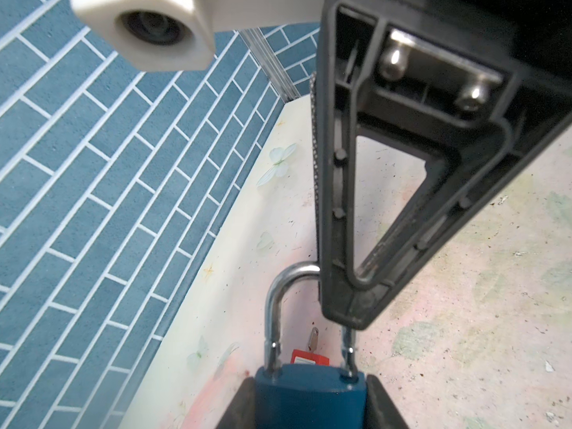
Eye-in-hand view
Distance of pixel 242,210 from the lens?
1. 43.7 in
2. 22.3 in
2

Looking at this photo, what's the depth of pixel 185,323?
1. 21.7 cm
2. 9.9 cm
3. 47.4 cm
3

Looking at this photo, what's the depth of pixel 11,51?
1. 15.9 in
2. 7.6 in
1

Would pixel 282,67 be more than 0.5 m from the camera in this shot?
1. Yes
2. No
1

